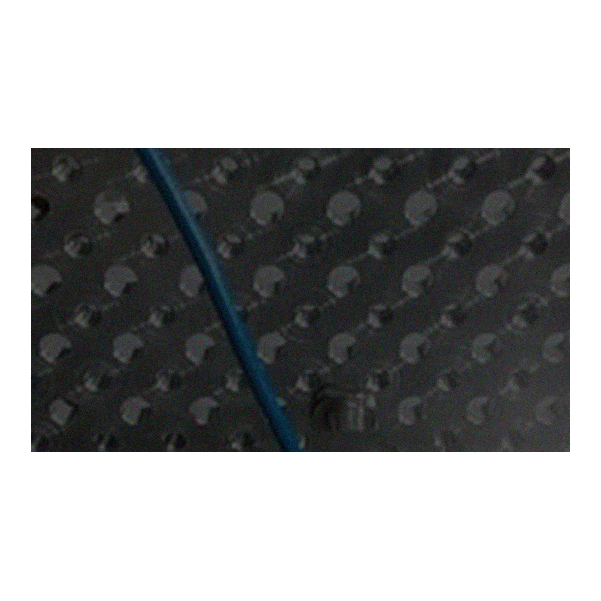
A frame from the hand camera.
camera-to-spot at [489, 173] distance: 0.24 metres.
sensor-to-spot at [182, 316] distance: 0.25 metres.
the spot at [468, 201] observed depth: 0.24 metres.
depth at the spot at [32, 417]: 0.27 metres.
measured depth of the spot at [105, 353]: 0.26 metres.
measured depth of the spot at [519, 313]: 0.25 metres.
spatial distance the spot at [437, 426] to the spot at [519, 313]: 0.04 metres.
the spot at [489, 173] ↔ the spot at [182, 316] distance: 0.09 metres.
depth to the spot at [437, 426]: 0.27 metres.
